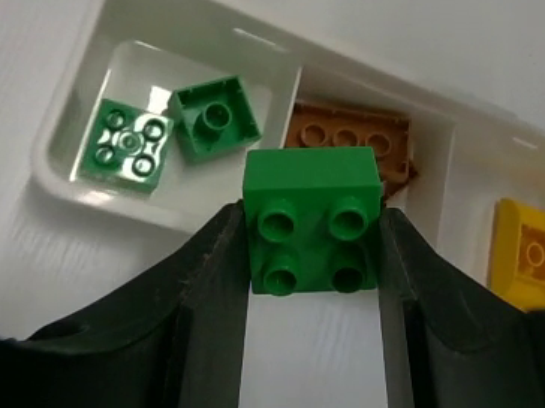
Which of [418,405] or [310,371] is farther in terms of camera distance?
[310,371]

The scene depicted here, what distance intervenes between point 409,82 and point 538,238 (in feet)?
0.422

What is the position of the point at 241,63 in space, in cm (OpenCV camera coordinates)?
(-1.4, -6.8, 28.0)

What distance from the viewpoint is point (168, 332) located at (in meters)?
0.079

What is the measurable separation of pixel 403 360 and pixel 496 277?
0.829ft

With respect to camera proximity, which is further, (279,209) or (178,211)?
(178,211)

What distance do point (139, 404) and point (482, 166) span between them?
0.304 metres

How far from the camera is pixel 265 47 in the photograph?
26.1 centimetres

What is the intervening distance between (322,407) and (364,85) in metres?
0.156

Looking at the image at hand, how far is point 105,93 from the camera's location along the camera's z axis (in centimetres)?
27.2

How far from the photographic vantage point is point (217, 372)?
0.354 ft

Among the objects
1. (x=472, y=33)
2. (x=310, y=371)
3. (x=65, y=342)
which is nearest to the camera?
(x=65, y=342)

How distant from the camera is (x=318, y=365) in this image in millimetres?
292

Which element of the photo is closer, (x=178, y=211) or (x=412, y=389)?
(x=412, y=389)

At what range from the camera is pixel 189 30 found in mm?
262

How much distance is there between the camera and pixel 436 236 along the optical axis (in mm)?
285

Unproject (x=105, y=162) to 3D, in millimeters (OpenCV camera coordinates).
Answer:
(-68, -18, 250)

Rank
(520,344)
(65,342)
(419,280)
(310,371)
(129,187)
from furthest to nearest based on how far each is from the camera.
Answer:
(310,371) → (129,187) → (419,280) → (65,342) → (520,344)

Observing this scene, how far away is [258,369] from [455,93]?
0.162 meters

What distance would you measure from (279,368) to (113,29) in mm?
171

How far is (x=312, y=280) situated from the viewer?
0.144 metres

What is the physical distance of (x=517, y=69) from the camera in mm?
366

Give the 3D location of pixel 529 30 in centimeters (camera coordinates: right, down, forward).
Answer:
(17.6, -11.8, 37.6)
